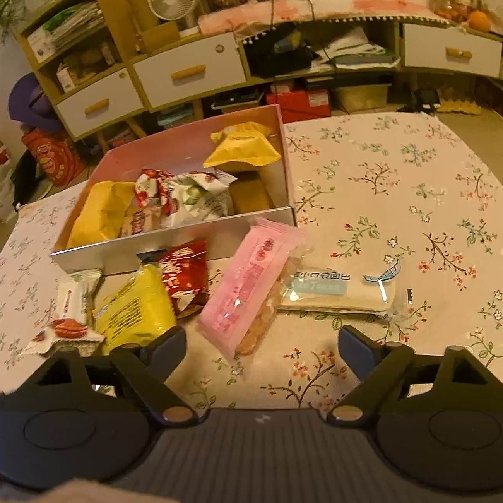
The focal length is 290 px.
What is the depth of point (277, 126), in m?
0.336
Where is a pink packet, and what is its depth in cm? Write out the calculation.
Location: (245, 299)
Endpoints: (224, 272), (279, 303)
Apparent size = sqrt((279 - 224)**2 + (303 - 272)**2) = 63 px
Real size ~ 4.1 cm
Distance = focal length * real size / apparent size = 290 * 4.1 / 63 = 18.9 cm
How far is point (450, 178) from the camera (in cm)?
25.2
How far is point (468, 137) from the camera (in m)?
0.773
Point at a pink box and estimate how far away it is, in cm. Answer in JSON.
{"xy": [181, 149], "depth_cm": 36.1}
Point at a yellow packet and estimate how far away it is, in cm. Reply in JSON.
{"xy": [138, 313], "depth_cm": 17.7}
